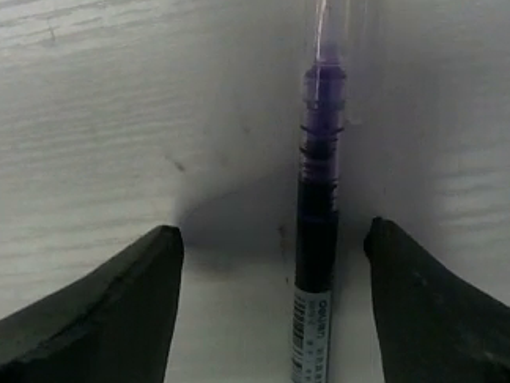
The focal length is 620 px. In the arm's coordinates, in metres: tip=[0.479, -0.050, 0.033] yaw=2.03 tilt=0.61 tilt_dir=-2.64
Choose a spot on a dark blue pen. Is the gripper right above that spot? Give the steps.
Dark blue pen: at (317, 292)
Where the gripper would land: (276, 229)
Error right in the picture ≈ 0.010 m
Error up in the picture ≈ -0.013 m
Picture right, in the arm's axes = (cos(yaw), sin(yaw)) = (cos(2.03), sin(2.03)) = (-0.443, 0.896)
Picture up, in the arm's axes = (-sin(yaw), cos(yaw)) = (-0.896, -0.443)
Move = error right * picture right + error up * picture up = 0.010 * (-0.443, 0.896) + (-0.013) * (-0.896, -0.443) = (0.007, 0.015) m
Target = tip + move = (0.479, -0.050) + (0.007, 0.015) = (0.486, -0.035) m
Length of the move = sqrt(0.007^2 + 0.015^2) = 0.017 m
Lined up (within 0.02 m)? 0.017 < 0.02, so yes
